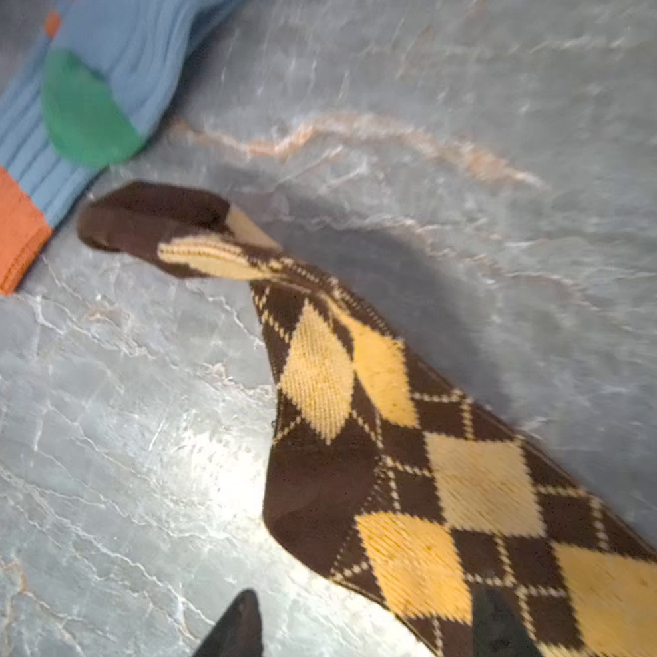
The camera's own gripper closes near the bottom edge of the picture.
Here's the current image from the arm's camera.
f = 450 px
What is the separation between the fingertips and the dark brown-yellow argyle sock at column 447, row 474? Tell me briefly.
The gap is 74 mm.
